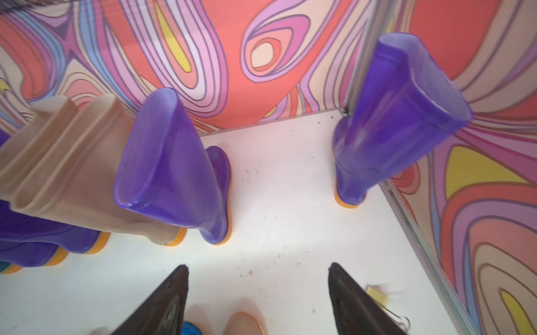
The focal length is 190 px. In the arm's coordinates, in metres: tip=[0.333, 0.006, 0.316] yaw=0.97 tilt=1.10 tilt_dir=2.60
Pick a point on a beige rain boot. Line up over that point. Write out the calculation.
Beige rain boot: pixel (66, 191)
Where the gripper would land: (278, 304)
Offset right in the picture ≈ -0.232 m
Offset up in the picture ≈ 0.089 m
Picture right, in the arm's axes = (cos(yaw), sin(yaw)) = (cos(0.97), sin(0.97)) = (0.565, 0.825)
Picture up, in the arm's axes = (-sin(yaw), cos(yaw)) = (-0.825, 0.565)
Move = offset right * picture right + offset up * picture up = -0.232 * (0.565, 0.825) + 0.089 * (-0.825, 0.565) = (-0.205, -0.141) m
New position = tip + move = (0.333, 0.006) + (-0.205, -0.141) = (0.128, -0.135) m
Length of the move = sqrt((-0.205)^2 + (-0.141)^2) = 0.249 m
Lined up before the move (within 0.02 m)? 0.249 >= 0.02, so no
